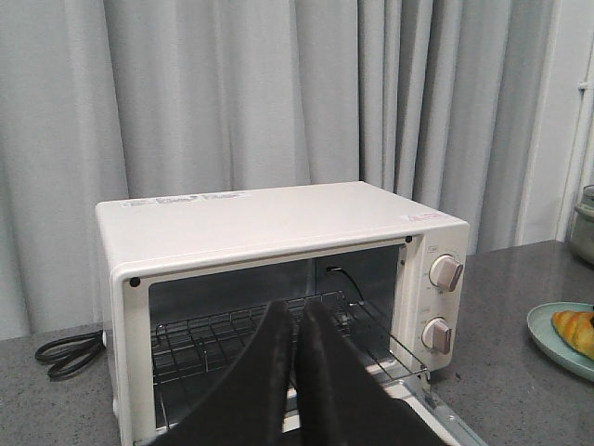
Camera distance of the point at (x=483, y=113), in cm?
I'd estimate 88.5 cm.
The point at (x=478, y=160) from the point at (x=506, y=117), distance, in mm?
Roughly 109 mm in a straight line.
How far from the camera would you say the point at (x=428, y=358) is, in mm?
Approximately 509 mm.
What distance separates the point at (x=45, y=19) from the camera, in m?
The point at (x=45, y=19) sits about 0.551 m away.
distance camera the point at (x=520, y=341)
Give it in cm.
It's about 64.5 cm away.
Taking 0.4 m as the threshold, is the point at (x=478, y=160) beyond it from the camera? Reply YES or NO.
YES
